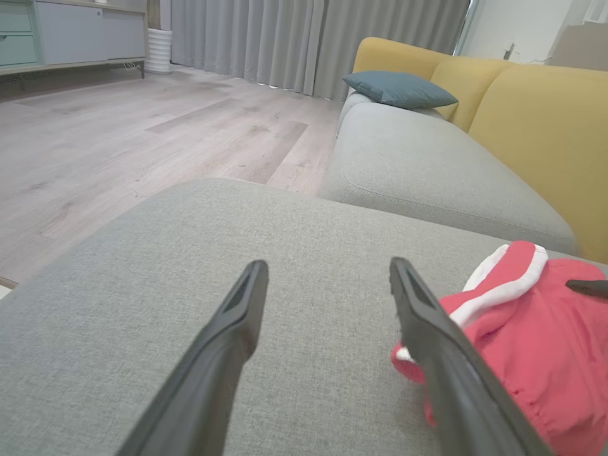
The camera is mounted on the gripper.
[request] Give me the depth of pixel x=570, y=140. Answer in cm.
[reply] 75.9
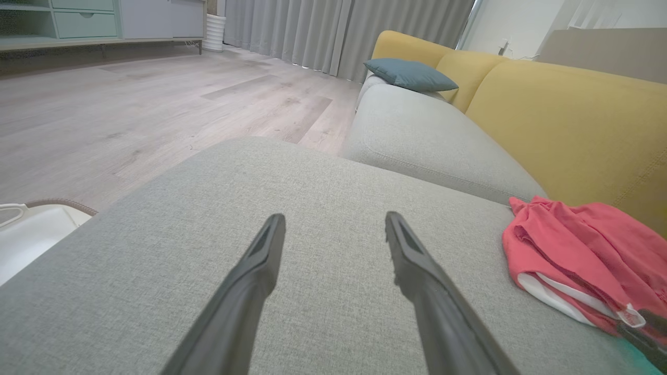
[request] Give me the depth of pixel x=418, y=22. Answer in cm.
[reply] 306.1
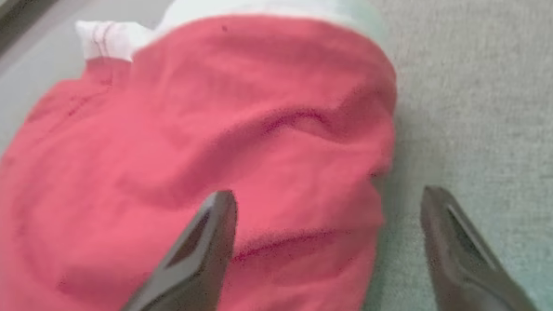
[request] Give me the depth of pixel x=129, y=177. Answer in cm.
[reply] 14.5
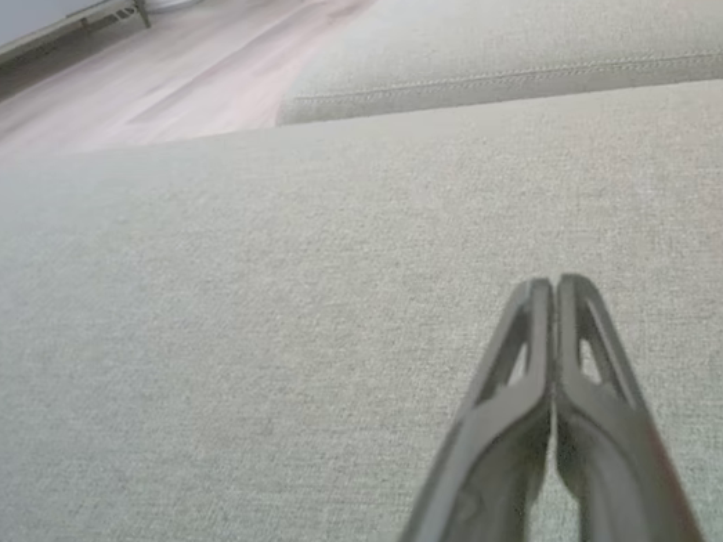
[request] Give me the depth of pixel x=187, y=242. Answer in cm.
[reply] 37.5
